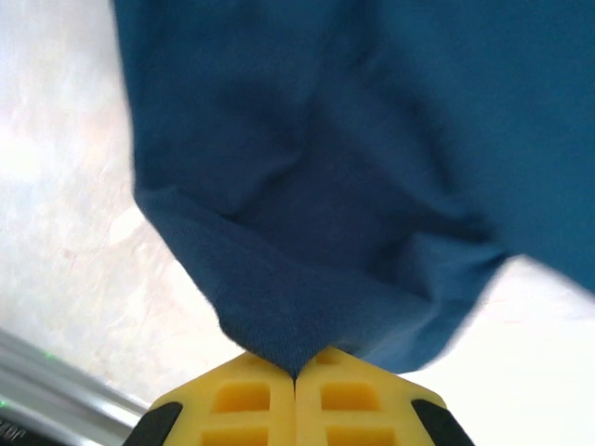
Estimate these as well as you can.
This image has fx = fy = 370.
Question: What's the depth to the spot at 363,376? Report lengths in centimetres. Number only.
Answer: 7.1

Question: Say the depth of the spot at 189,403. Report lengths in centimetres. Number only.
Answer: 6.3

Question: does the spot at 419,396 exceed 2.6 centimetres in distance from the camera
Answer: yes

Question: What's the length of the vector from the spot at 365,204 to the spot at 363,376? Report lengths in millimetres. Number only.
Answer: 112

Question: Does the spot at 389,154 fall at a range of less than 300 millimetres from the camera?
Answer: yes

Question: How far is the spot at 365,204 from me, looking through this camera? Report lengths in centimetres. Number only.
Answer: 17.4

